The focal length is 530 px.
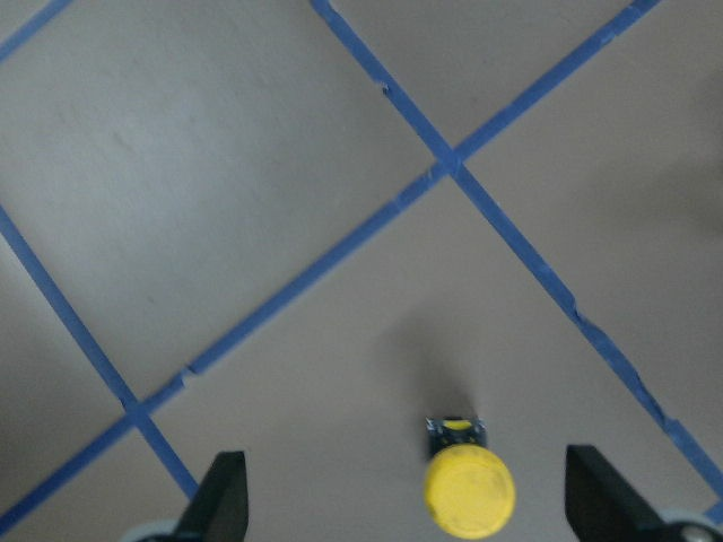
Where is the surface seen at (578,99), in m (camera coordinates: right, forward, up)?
(0.123, 0.300, 0.098)

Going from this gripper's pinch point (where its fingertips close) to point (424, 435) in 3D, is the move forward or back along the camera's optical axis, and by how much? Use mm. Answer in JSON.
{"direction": "forward", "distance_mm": 140}

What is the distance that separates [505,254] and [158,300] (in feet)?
0.69

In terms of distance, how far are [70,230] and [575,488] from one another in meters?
0.32

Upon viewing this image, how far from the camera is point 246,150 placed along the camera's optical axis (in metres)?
0.32

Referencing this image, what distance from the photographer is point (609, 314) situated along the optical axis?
0.961 feet

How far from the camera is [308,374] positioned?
1.014ft

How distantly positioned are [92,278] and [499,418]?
260mm

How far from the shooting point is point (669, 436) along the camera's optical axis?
0.29 meters

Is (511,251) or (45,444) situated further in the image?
(45,444)

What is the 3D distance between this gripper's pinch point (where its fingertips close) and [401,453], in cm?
14.9

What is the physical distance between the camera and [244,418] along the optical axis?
1.024ft

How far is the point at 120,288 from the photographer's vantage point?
0.32 metres

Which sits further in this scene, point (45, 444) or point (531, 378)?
point (45, 444)

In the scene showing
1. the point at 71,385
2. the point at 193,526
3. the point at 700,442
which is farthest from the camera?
the point at 71,385

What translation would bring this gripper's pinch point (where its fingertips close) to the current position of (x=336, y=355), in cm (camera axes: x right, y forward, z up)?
(-2.8, 14.8, 0.8)

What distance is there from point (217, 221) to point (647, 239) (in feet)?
0.82

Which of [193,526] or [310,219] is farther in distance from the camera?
[310,219]

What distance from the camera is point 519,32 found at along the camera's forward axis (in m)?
0.31

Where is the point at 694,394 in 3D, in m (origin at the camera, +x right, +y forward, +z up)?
(0.181, 0.286, -0.068)

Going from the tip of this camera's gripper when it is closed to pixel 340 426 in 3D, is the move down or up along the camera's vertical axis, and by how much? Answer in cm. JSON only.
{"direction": "down", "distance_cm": 3.3}

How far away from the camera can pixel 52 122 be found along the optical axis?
1.097 feet

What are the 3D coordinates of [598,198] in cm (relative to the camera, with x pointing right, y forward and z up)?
(13.2, 29.7, 4.1)

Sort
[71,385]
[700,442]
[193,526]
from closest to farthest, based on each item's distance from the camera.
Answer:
[193,526] → [700,442] → [71,385]

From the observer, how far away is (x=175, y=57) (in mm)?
328

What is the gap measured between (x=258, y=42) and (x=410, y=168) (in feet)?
0.40

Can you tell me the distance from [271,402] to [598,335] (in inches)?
7.50
